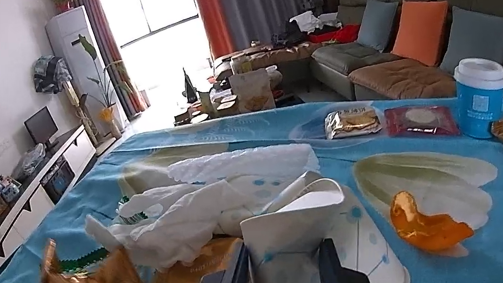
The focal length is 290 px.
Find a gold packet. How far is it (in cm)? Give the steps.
Position in the image: (351, 122)
Edges: (324, 125), (378, 118)
Size in the image = sqrt((378 - 324)^2 + (125 - 118)^2) = 54 px
Real size: about 6.4 cm
Depth = focal length * real size / size in the image = 290 * 6.4 / 54 = 34.4 cm
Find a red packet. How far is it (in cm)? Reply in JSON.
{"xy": [403, 120], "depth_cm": 30.4}
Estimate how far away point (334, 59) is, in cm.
186.4
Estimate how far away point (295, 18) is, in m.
2.727
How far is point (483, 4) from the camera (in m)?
1.052
